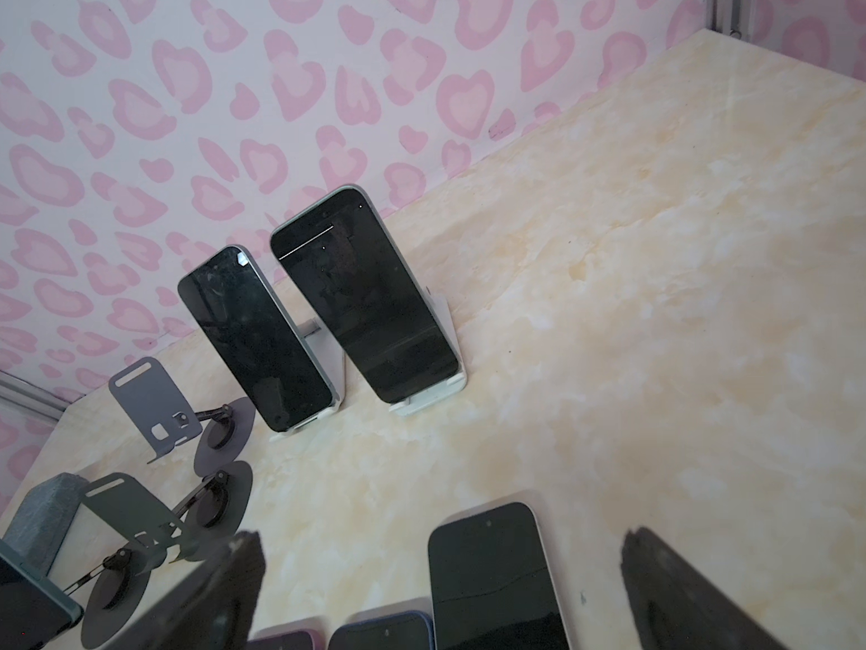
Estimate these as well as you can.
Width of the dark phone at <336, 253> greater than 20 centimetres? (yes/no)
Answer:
No
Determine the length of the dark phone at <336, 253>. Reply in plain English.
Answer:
I'd guess 14 centimetres.
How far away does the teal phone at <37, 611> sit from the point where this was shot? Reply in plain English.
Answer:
About 29 centimetres.
